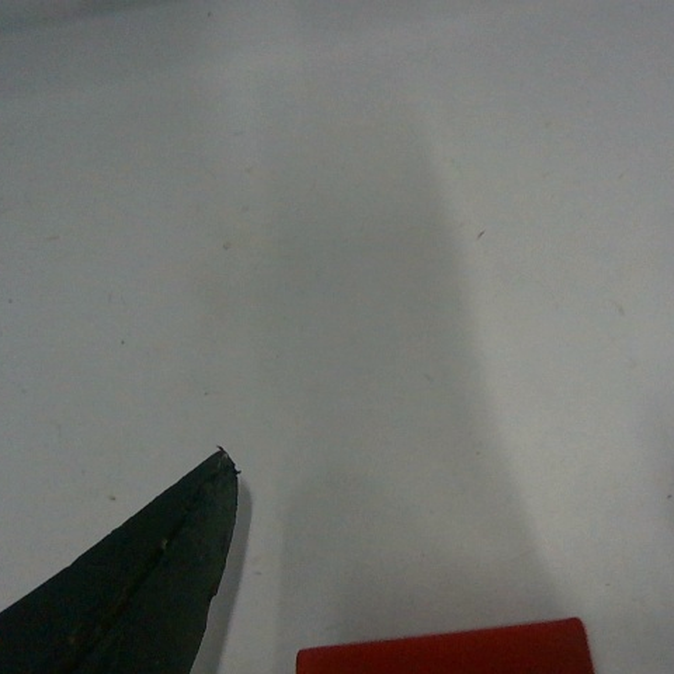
Q1. distance left right from fingers to the red block? In cm, please. Count right as positive.
A1. 0.9

Q2. Need depth of the red block from the camera. In cm, please.
A2. 8.1

Q3. How far above or below the gripper's pointing line is the red block in the wrist camera image? In cm, please. Use signs: + is up.
A3. -0.7

